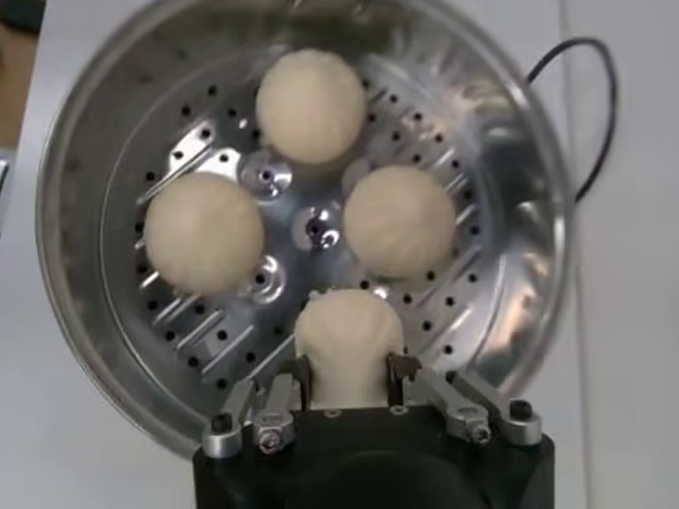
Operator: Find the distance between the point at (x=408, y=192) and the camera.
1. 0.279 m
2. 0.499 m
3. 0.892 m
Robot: 1
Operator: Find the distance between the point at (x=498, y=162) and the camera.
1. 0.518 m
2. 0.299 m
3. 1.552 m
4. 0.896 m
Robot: 2
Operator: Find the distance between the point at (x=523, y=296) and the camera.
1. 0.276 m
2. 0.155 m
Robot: 1
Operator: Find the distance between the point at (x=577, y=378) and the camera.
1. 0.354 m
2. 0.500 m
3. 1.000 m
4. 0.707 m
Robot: 2
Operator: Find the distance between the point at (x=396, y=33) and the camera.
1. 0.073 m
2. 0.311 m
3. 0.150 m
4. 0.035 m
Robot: 2
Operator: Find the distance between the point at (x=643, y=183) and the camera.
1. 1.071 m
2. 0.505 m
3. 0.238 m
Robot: 2
